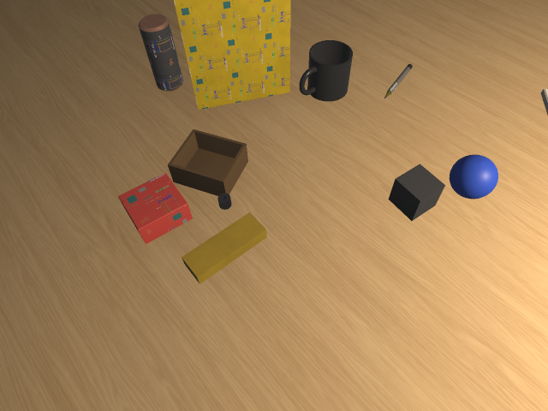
Find the distance between the can located at (161, 51) and the camera.
(a) 744 mm (b) 420 mm (c) 134 mm (d) 237 mm
=> a
Out of the tray located at (210, 162) and the ball located at (473, 176), which is closer in?
(a) the ball (b) the tray
=> a
How far away from the viewer does the box located at (156, 207) sit?
(a) 1311 mm (b) 601 mm (c) 127 mm (d) 276 mm
=> b
Could you figure out which of pixel (480, 158) and pixel (180, 128) is farther away?
(a) pixel (480, 158) (b) pixel (180, 128)
=> b
the depth at pixel (165, 78)?
(a) 1545 mm (b) 402 mm (c) 789 mm
=> c
camera to pixel (194, 72) longer than camera to pixel (504, 7)?
(a) No (b) Yes
=> a
How far is the can located at (161, 51) from the box located at (156, 207)?
(a) 315 mm (b) 151 mm
=> a
At what distance from the camera does pixel (467, 35) appear?
(a) 404 mm (b) 904 mm (c) 604 mm
=> b
